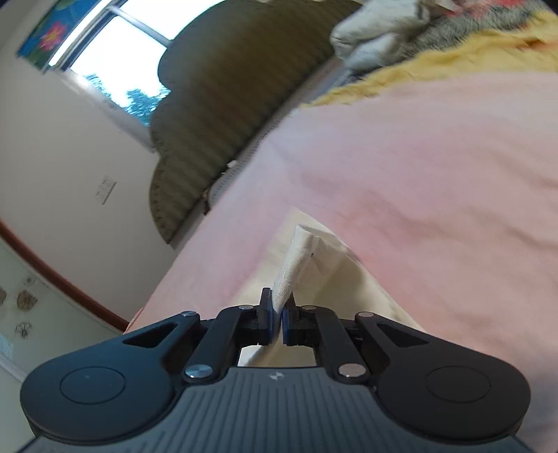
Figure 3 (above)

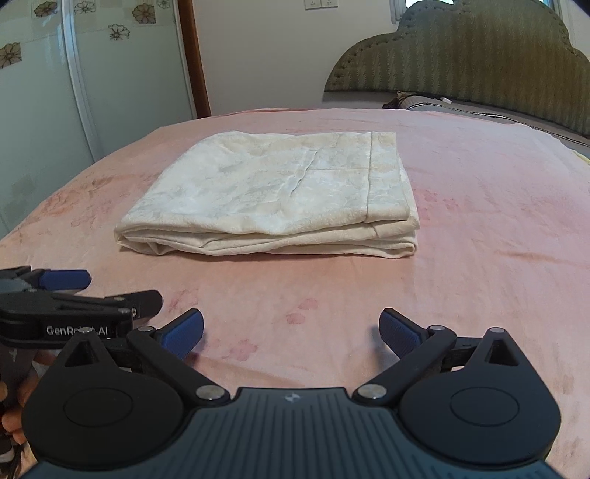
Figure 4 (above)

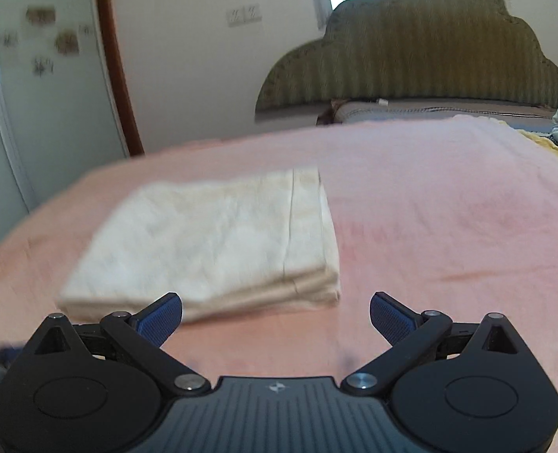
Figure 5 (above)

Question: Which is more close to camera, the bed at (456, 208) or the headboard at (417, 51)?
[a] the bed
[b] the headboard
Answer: a

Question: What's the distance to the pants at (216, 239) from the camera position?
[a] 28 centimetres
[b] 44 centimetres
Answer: a

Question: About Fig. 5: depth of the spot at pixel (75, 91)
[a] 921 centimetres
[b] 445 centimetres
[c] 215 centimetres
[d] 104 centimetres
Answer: d

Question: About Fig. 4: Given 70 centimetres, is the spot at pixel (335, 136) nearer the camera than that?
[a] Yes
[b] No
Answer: a

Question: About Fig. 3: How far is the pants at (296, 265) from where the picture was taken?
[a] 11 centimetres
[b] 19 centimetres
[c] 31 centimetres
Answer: a

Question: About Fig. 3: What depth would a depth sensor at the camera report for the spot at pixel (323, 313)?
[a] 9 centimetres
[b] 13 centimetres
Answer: a

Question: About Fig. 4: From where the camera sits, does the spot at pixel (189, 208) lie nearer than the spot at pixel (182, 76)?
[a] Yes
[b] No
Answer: a

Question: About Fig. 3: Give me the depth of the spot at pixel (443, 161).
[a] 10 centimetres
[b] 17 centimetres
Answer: b

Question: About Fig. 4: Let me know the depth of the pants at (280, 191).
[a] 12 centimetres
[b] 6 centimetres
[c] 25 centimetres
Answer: c

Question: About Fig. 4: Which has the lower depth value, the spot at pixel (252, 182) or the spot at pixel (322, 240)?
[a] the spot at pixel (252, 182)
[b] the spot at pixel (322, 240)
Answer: b

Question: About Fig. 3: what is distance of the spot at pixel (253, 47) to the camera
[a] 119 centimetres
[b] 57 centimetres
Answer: a

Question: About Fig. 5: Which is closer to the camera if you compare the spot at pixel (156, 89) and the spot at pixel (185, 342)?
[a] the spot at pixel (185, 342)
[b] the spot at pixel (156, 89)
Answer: a

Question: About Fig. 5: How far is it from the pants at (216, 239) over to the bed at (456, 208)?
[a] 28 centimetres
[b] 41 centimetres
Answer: a

